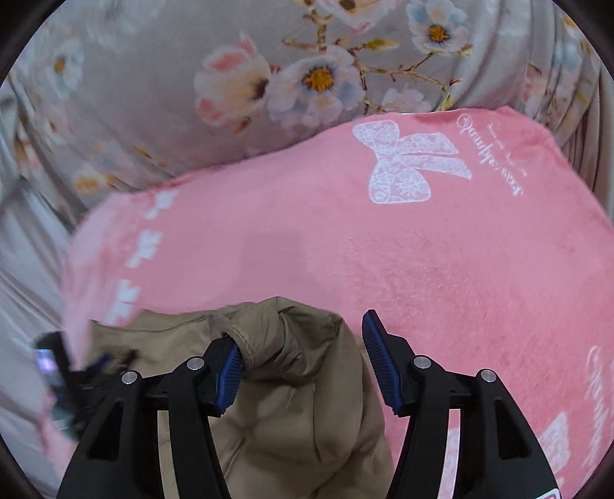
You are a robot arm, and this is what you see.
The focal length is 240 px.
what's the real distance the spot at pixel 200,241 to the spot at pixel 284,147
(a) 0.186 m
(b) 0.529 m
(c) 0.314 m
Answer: c
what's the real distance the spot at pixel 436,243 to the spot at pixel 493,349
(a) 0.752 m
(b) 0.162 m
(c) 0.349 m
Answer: b
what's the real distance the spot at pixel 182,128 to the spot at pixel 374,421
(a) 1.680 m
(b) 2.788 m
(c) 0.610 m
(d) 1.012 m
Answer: c
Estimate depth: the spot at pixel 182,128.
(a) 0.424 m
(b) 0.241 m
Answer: a
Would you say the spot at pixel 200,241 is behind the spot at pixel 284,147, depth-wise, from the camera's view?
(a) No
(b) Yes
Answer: a
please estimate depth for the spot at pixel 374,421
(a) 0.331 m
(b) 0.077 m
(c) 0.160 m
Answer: c
